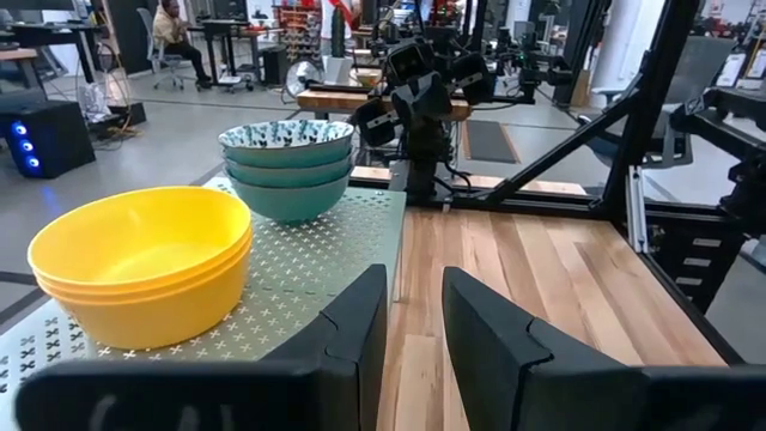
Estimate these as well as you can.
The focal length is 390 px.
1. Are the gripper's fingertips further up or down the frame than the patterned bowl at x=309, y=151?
down
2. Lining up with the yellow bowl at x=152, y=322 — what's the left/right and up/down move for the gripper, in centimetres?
14 cm to the left, 7 cm down
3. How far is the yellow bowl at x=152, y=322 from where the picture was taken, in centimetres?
22 cm
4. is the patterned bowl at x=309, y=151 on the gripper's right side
nope
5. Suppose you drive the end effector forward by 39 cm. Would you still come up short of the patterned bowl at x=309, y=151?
nope
